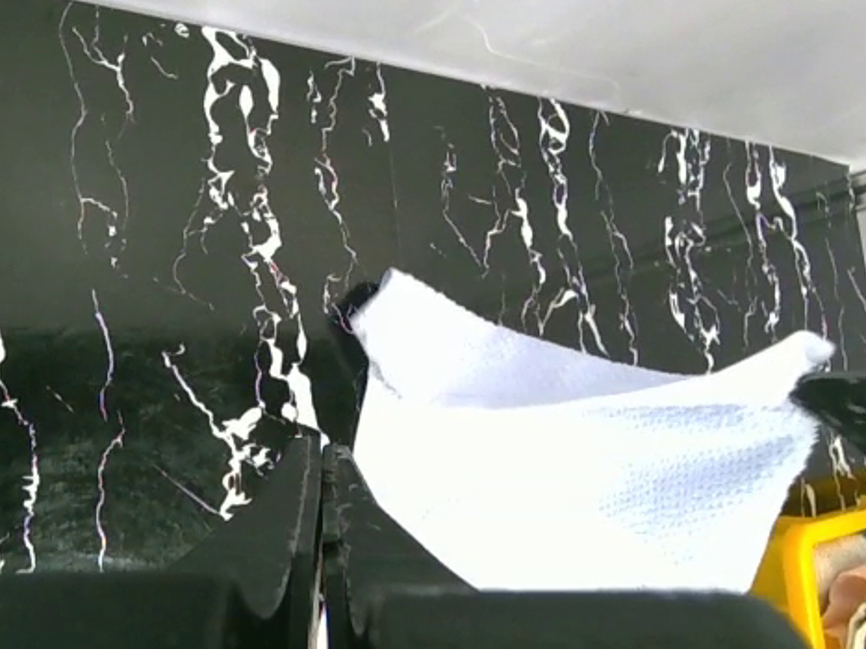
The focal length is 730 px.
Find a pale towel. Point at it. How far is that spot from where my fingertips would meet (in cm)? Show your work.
Where the fingertips would meet: pixel (323, 466), depth ≈ 14.9 cm
Pale towel: pixel (546, 466), depth ≈ 30.3 cm
Forward = object depth - fingertip depth = 30.3 - 14.9 = 15.4 cm
Right of the fingertips ≈ 9.1 cm
Down from the fingertips ≈ 2.0 cm
Straight-line distance = √(forward² + right² + down²) = √(15.4² + 9.1² + 2.0²) = 18.0 cm
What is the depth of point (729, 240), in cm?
53.4
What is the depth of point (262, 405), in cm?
33.1
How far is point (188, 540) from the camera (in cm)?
30.6
